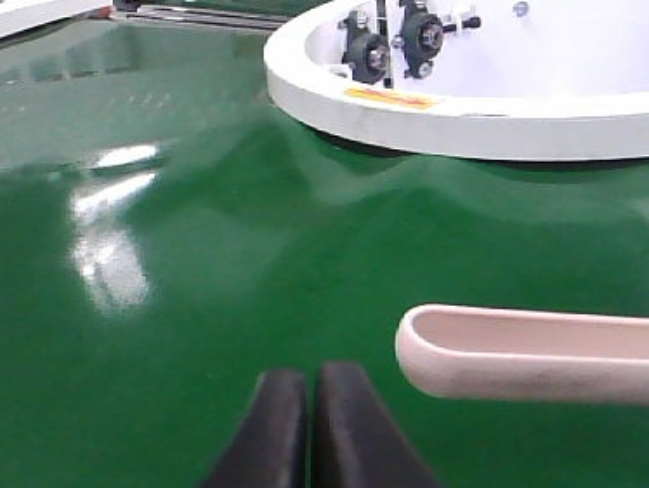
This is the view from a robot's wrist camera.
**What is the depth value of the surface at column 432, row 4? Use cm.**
About 104.2cm from the camera.

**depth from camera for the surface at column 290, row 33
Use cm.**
Maybe 84.9cm.

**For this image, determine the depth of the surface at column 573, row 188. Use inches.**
21.5in, roughly.

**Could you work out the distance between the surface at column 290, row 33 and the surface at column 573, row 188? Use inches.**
It's about 15.8in.

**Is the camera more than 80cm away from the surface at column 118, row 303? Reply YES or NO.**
NO

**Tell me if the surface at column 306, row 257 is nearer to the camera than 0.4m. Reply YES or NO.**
NO

